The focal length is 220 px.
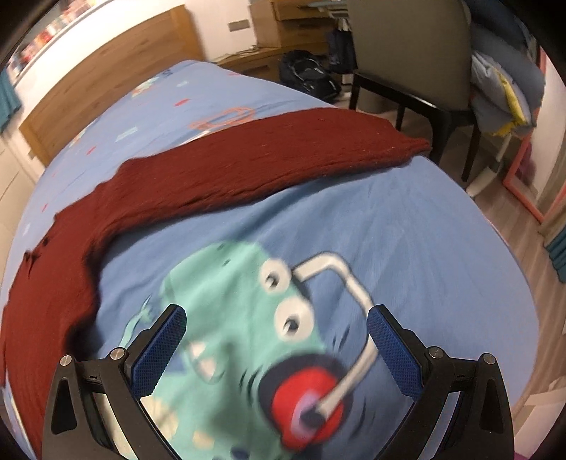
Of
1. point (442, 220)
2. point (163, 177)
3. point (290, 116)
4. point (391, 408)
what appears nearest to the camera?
point (391, 408)

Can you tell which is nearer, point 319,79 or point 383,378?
point 383,378

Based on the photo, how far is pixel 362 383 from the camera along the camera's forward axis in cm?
10.2

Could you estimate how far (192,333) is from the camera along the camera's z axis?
136 mm

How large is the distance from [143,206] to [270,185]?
131 mm

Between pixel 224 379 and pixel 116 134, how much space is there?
27.06 inches

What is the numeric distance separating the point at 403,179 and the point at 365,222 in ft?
0.24

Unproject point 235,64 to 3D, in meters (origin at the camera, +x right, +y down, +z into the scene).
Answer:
(-0.283, -1.154, 1.055)

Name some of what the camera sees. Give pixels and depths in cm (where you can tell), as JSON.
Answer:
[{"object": "grey chair", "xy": [410, 53]}, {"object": "dark bag", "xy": [308, 78], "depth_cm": 112.1}]

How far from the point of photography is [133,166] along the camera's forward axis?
9.63 inches

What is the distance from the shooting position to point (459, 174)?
30.02 inches

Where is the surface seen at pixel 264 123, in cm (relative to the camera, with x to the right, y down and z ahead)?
(-2.0, -15.3, 25.4)

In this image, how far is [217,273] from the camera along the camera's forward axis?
155 millimetres

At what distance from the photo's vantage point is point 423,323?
11.5 cm

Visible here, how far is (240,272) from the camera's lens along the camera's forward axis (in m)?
0.15

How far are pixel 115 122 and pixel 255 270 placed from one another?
880 mm

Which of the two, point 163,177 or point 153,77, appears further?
point 153,77

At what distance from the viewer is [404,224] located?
15.6 cm
